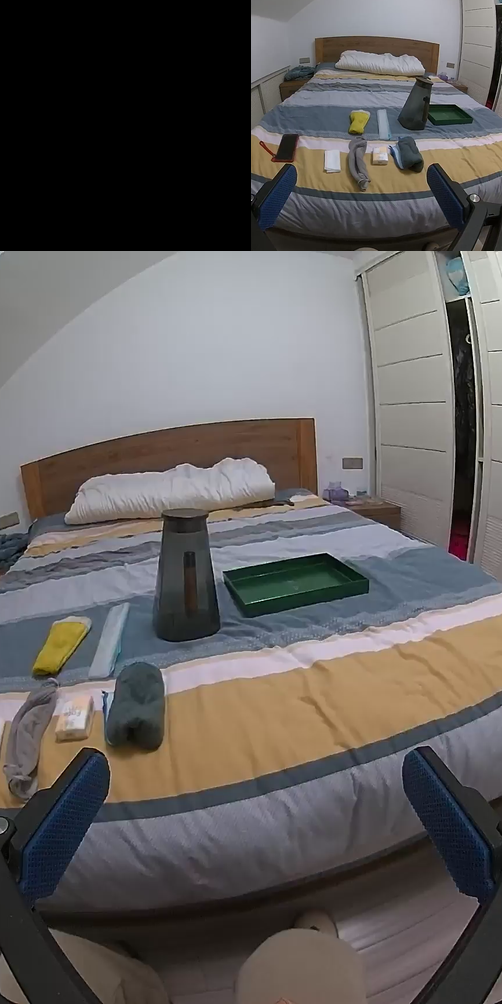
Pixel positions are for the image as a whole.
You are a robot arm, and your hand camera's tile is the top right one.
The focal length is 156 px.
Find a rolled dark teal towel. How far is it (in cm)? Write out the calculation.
Location: (409, 154)
Opposite edges: (395, 162), (419, 150)
Apparent span = √((419 - 395)² + (162 - 150)²) = 27 px
Physical span ≈ 8.7 cm
Depth = focal length · physical span / apparent span = 156 · 8.7 / 27 = 50.3 cm
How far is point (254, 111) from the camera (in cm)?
135.4
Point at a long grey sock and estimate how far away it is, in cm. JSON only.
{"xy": [358, 162], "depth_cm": 45.5}
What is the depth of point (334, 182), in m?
0.42
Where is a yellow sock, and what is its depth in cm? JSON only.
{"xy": [358, 123], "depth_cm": 66.6}
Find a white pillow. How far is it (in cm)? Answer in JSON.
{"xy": [379, 64], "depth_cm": 165.0}
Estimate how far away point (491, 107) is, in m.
1.54
